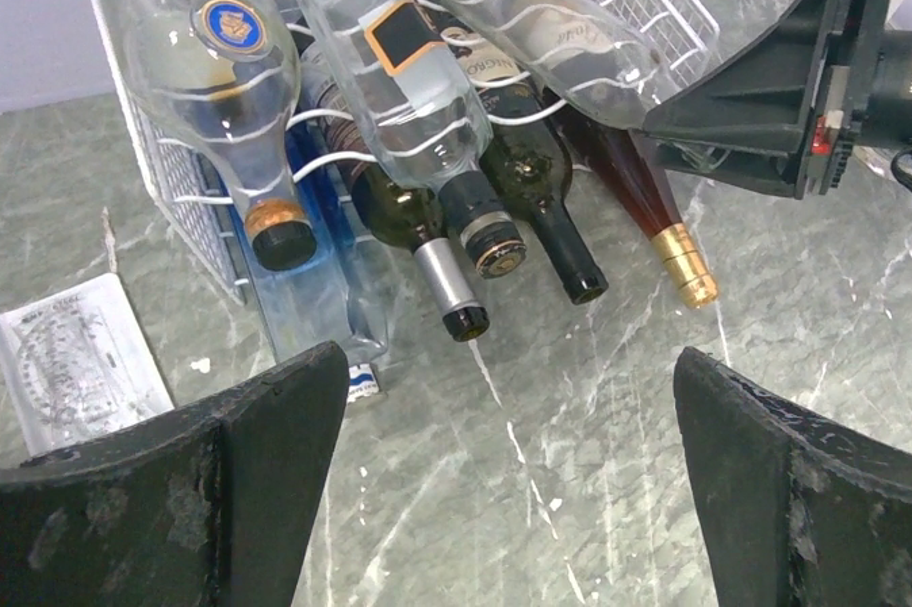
the black cap at <284, 241> physical width: 1.1 inches
the black cap at <284, 241> camera depth: 10.8 inches
the bottle at <198, 38> depth: 11.3 inches
